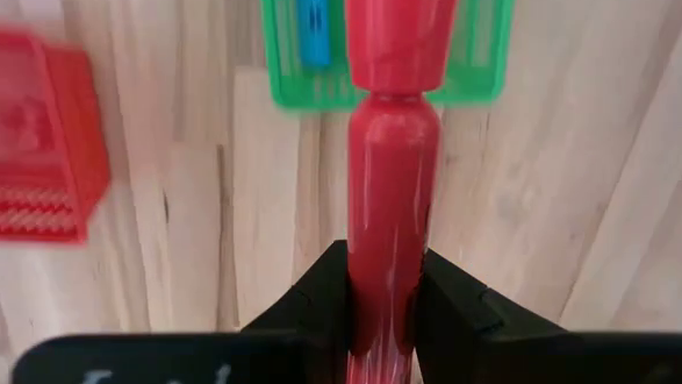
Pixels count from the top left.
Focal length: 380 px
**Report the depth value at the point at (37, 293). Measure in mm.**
Around 290 millimetres.

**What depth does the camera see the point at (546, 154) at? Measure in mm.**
Around 259 millimetres.

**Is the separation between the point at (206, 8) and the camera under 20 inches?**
Yes.

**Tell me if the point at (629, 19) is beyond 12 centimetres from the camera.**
Yes.

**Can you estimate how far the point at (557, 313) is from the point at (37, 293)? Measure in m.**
Around 0.42 metres.

